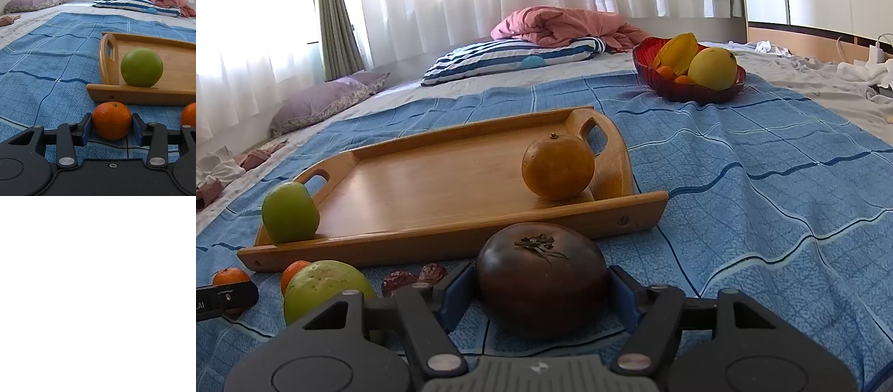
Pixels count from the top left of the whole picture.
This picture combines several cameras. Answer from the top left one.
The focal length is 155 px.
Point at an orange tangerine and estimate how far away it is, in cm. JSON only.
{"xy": [112, 120], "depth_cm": 13.0}
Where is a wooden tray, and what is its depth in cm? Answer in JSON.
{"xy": [176, 93], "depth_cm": 19.3}
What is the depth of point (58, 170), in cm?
5.4
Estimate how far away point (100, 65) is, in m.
0.226
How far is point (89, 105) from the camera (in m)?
0.193
